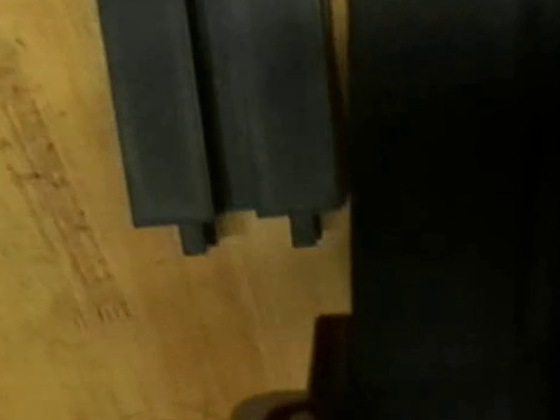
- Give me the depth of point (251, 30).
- Depth: 27.2 cm.
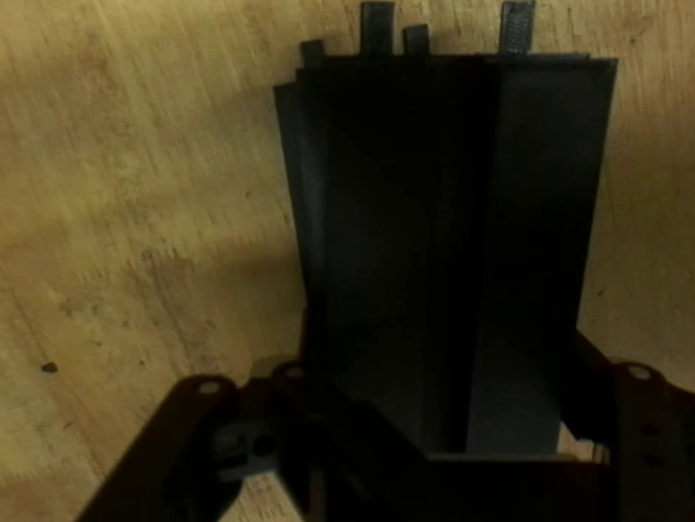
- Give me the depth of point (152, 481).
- Depth: 8.5 cm.
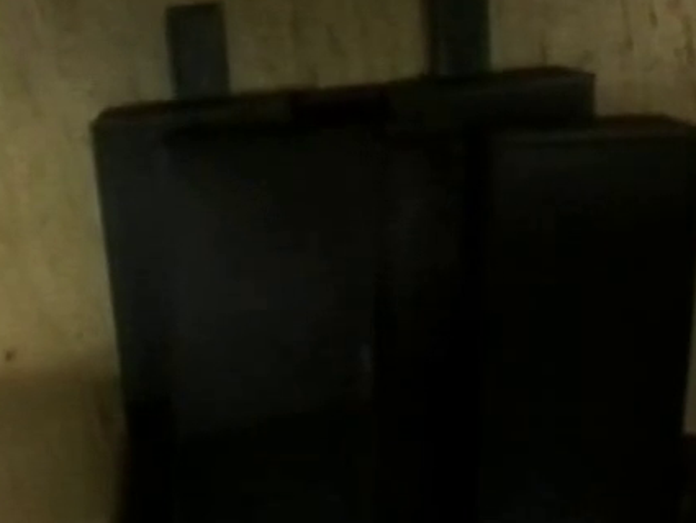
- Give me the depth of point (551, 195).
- Depth: 14.4 cm.
